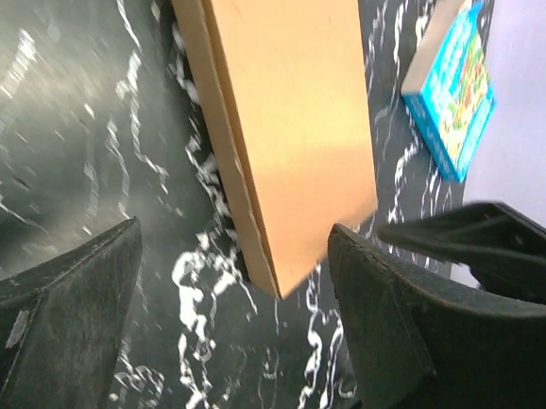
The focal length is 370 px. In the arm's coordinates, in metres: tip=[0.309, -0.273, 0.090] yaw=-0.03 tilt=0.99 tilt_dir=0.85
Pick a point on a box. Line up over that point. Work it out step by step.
Box: at (272, 35)
Spot straight below the gripper: (139, 201)
Error right in the picture ≈ 0.065 m
Error up in the picture ≈ 0.090 m
Picture right, in the arm's axes = (cos(yaw), sin(yaw)) = (cos(-0.03), sin(-0.03)) = (1.000, -0.030)
Picture up, in the arm's axes = (-sin(yaw), cos(yaw)) = (0.030, 1.000)
Move = error right × picture right + error up × picture up = 0.065 × (1.000, -0.030) + 0.090 × (0.030, 1.000) = (0.068, 0.088) m
Target = tip + move = (0.309, -0.273) + (0.068, 0.088) = (0.377, -0.185) m
Distance to move = √(0.068² + 0.088²) = 0.111 m
Lined up before the move (within 0.02 m)? 0.111 ≥ 0.02, so no
